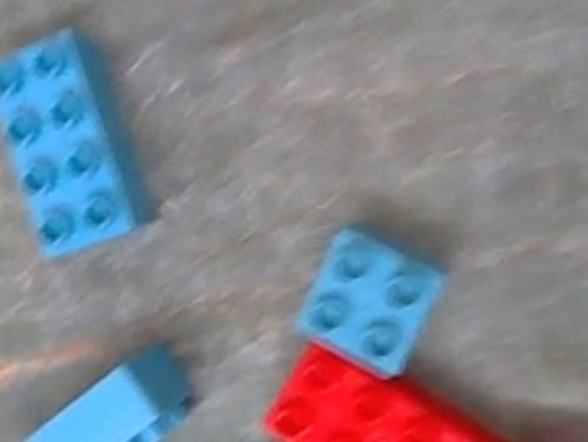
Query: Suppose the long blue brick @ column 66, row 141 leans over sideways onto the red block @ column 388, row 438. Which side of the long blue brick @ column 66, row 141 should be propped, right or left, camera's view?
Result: right
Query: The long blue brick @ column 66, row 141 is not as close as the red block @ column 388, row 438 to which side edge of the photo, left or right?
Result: right
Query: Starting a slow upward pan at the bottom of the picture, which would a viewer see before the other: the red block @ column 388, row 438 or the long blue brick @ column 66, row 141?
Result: the red block
